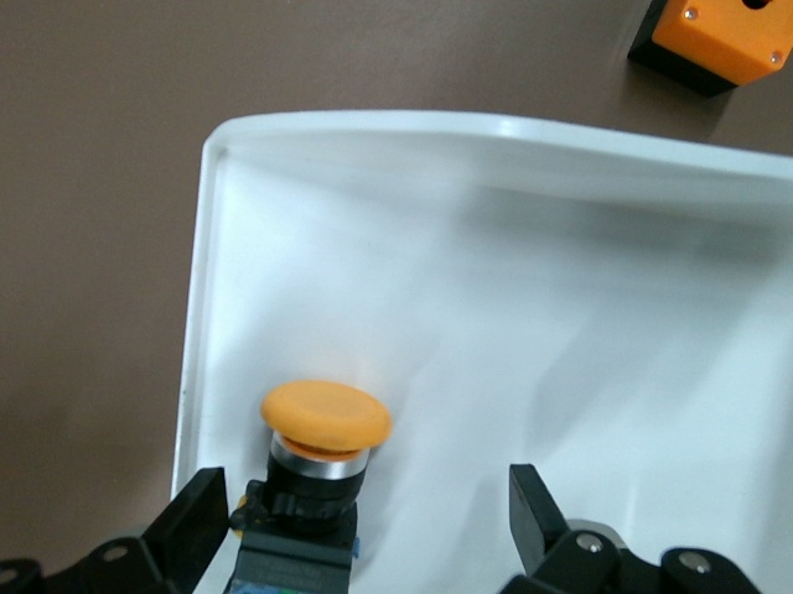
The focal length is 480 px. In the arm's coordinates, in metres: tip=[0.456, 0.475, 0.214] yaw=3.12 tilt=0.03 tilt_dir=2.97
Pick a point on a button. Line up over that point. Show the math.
Button: pixel (319, 475)
Going straight down, the gripper lands at: (367, 473)
Error right in the picture ≈ -0.014 m
Error up in the picture ≈ 0.008 m
Picture right, in the arm's axes = (cos(yaw), sin(yaw)) = (cos(3.12), sin(3.12)) = (-1.000, 0.022)
Picture up, in the arm's axes = (-sin(yaw), cos(yaw)) = (-0.022, -1.000)
Move = error right · picture right + error up · picture up = -0.014 · (-1.000, 0.022) + 0.008 · (-0.022, -1.000) = (0.014, -0.008) m
Target = tip + move = (0.456, 0.475) + (0.014, -0.008) = (0.470, 0.467) m
Distance to move = √(0.014² + (-0.008)²) = 0.016 m
Lined up already (within 0.02 m)? 0.016 < 0.02, so yes
